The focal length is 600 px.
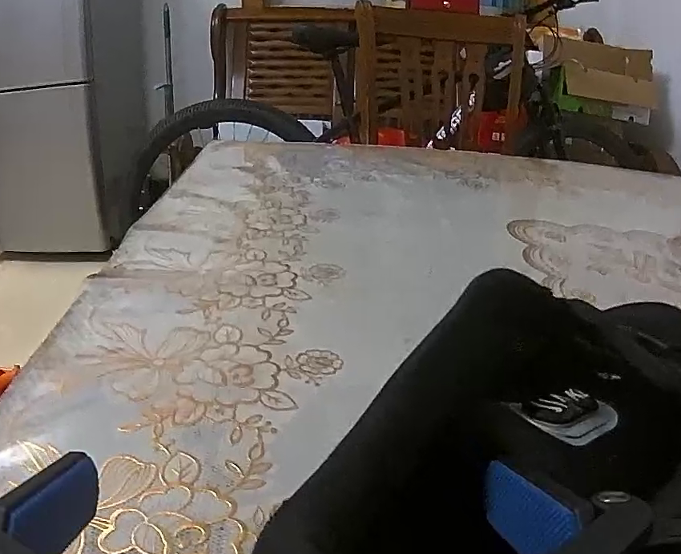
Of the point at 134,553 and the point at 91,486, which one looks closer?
the point at 91,486

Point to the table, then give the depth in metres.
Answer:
[405,243], 0.493 metres

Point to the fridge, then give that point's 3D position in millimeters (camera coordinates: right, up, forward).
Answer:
[45, 66], at (-1000, 746, 1796)

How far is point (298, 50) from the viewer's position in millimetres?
2253

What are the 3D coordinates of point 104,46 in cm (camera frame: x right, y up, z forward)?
(-83.1, 84.9, 192.6)

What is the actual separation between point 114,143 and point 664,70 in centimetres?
201.1

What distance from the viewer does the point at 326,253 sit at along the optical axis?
1.544 feet

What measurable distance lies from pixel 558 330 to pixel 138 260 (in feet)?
1.174

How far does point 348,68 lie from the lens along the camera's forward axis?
5.426ft

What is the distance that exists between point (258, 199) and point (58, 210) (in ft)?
5.769

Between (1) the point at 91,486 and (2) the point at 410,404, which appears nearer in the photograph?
(1) the point at 91,486

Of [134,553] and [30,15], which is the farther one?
[30,15]

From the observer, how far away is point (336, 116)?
2254 mm

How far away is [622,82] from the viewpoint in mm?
1779

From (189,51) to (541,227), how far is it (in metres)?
2.182

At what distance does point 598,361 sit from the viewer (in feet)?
0.575

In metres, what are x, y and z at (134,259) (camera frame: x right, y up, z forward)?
(-0.161, 0.015, 0.449)

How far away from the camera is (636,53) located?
1.814 m

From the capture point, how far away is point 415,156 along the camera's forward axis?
28.99 inches

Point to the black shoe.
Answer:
(501, 443)
